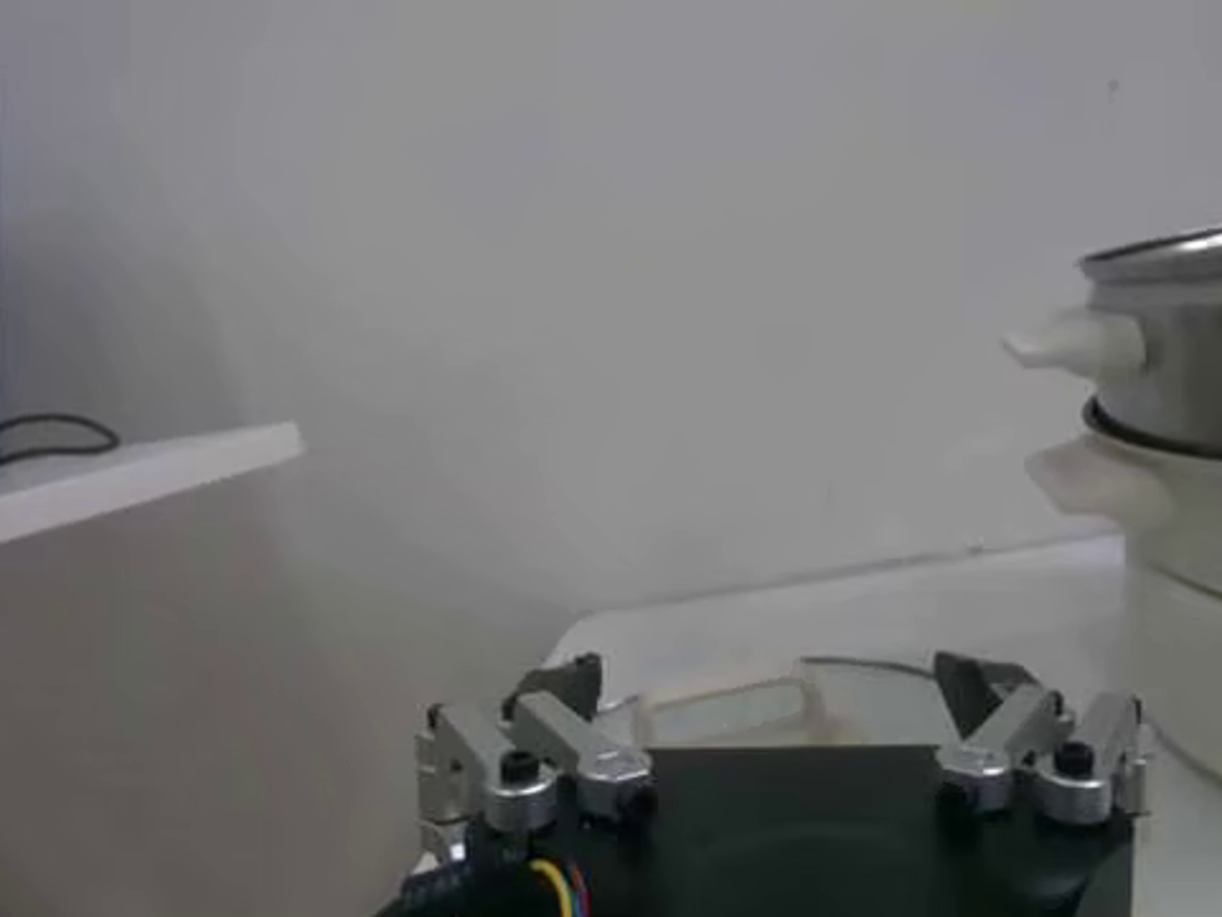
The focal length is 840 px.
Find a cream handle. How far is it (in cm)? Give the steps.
Location: (1088, 478)
Endpoints: (1085, 512), (1116, 456)
Span in pixels = √((1116 − 1085)² + (512 − 456)²) = 64 px
True span ≈ 2.7 cm
Depth = focal length × true span / span in pixels = 840 × 2.7 / 64 = 35.4 cm
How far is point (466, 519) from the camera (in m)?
0.679
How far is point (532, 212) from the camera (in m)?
0.619
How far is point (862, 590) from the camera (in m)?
0.631
